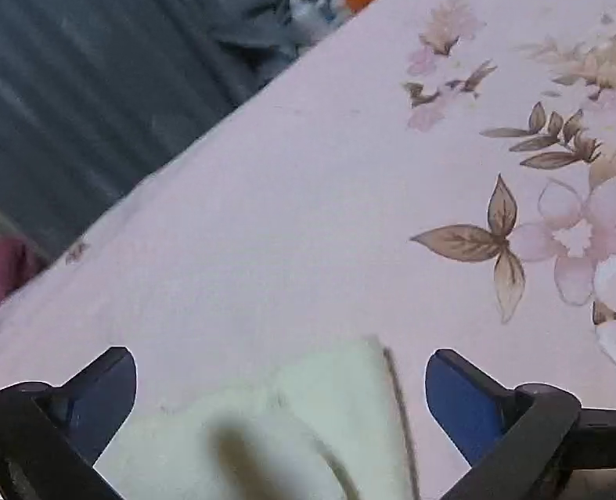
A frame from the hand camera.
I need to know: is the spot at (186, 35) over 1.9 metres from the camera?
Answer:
No
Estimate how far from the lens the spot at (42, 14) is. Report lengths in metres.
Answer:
1.22
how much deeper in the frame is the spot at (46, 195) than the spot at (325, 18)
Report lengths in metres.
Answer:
0.23
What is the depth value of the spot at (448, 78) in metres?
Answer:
0.30
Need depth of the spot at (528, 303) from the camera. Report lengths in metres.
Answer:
0.19
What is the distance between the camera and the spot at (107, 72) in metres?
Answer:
1.35
